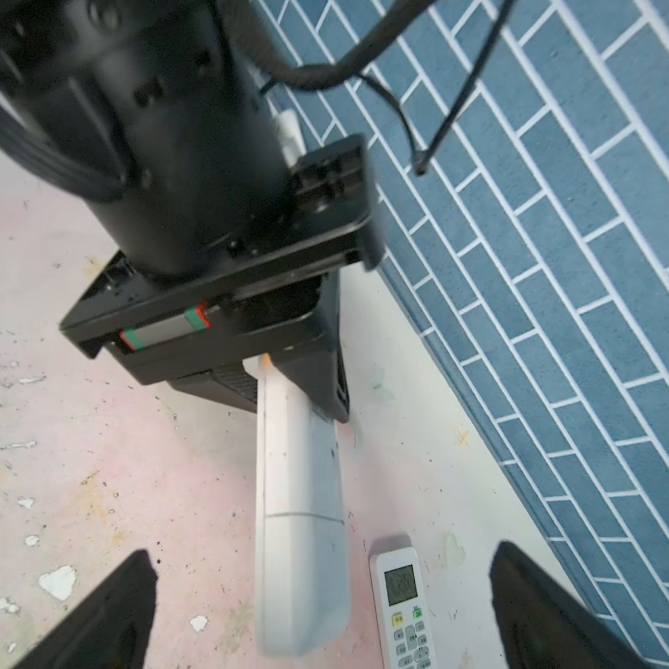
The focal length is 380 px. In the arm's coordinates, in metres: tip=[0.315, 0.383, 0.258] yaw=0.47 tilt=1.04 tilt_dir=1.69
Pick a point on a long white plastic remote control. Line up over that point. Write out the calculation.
Long white plastic remote control: at (298, 509)
Where the gripper would land: (269, 565)
Error right in the image: about 0.008 m
Error up in the image: about 0.015 m
Image right, in the arm's axes = (cos(yaw), sin(yaw)) = (cos(0.47), sin(0.47)) = (0.892, 0.453)
Image up, in the arm's axes = (-sin(yaw), cos(yaw)) = (-0.453, 0.892)
Move = error right * image right + error up * image up = 0.008 * (0.892, 0.453) + 0.015 * (-0.453, 0.892) = (0.000, 0.017) m
Target = tip + move = (0.315, 0.383) + (0.000, 0.017) = (0.315, 0.400) m
Length of the move = sqrt(0.000^2 + 0.017^2) = 0.017 m
Lined up before moving (within 0.02 m)? 0.017 < 0.02, so yes
